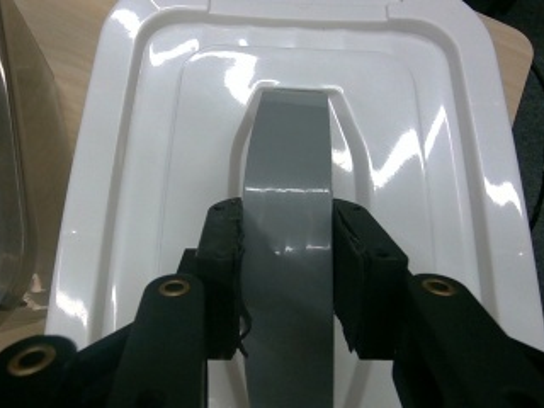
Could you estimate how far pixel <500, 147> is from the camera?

5.5 inches

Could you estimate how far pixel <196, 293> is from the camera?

2.6 inches

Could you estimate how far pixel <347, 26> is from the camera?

6.4 inches

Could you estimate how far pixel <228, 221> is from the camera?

3.4 inches

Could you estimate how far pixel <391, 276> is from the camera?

2.9 inches

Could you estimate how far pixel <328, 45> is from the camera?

6.4 inches

